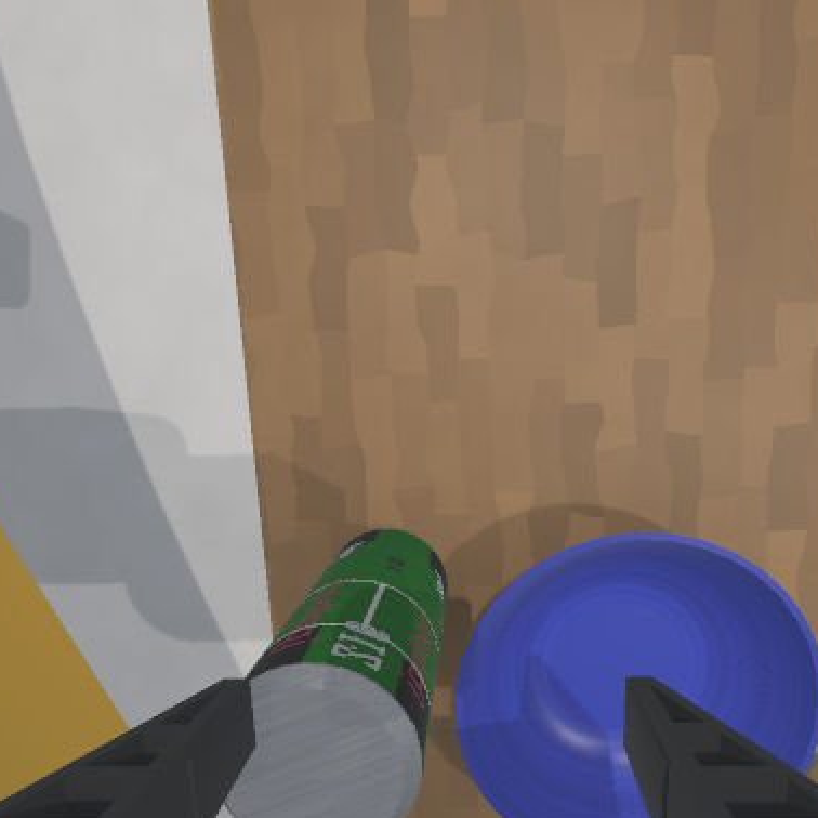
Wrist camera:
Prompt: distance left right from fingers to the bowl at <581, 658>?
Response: Right by 5.5 centimetres

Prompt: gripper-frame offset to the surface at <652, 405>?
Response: Right by 8.2 centimetres, up by 5.1 centimetres, forward by 15.1 centimetres

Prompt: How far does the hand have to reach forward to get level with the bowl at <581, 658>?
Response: 14.5 centimetres

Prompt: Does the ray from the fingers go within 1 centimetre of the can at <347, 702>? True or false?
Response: False

